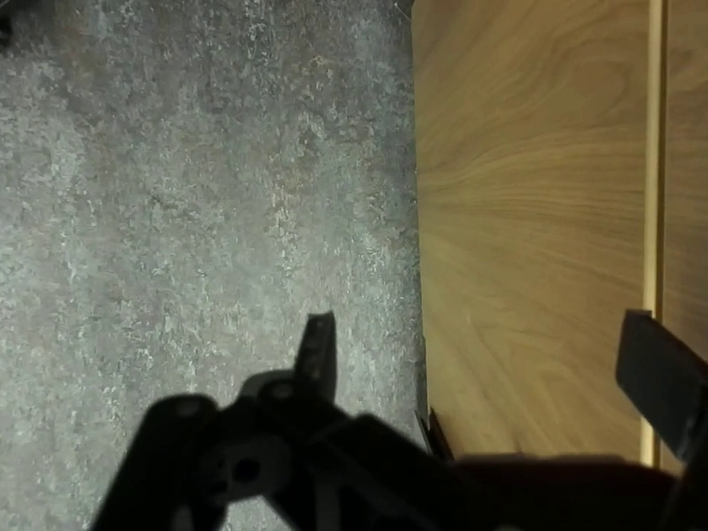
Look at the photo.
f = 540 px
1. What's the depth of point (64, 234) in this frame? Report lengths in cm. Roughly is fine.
About 87 cm
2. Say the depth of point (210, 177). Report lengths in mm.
About 864 mm
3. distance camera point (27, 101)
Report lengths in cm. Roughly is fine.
About 85 cm
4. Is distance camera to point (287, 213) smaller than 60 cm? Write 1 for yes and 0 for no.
0
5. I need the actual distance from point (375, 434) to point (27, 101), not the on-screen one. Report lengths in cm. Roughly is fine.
About 95 cm
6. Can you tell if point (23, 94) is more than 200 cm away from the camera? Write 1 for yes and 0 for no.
0
